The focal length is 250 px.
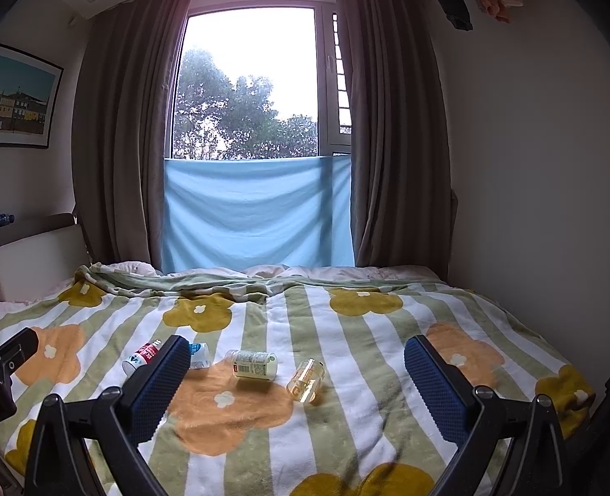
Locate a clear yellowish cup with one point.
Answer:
(306, 380)

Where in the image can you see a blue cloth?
[259, 215]

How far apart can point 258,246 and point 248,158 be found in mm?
492

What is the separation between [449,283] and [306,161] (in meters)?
1.030

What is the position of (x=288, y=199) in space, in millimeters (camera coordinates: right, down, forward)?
(-86, -258, 1340)

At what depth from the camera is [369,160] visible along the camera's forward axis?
3.865ft

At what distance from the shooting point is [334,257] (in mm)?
1445

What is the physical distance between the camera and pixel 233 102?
48.06 inches

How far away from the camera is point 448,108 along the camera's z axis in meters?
1.066

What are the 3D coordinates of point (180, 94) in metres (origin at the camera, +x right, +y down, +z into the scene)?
(-0.708, -0.914, 1.153)

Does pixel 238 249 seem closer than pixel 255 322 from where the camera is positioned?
No

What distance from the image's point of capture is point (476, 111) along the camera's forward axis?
2.849 feet

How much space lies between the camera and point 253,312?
0.778 m

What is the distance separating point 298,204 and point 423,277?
742mm

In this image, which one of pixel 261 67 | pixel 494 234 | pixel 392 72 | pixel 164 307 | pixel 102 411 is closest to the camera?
pixel 102 411

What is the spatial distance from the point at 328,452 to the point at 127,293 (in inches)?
35.10

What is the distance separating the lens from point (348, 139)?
1.323 metres

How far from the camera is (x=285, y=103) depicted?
4.153 feet

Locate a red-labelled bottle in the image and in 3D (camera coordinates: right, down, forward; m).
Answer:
(141,354), at (-0.372, 0.237, 0.452)

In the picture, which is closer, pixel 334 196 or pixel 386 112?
pixel 386 112
